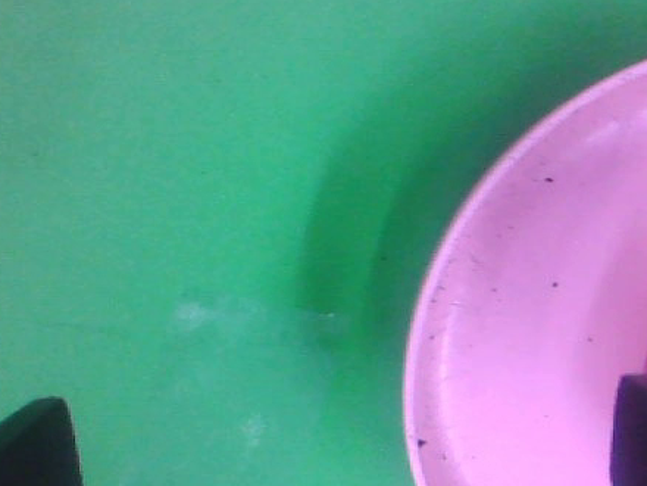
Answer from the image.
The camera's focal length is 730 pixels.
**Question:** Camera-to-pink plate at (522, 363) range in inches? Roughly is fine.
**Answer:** 10

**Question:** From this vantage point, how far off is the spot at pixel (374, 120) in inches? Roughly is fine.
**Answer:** 9

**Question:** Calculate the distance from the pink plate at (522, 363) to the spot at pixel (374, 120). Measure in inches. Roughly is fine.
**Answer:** 4

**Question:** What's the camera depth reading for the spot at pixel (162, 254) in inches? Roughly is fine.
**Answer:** 9

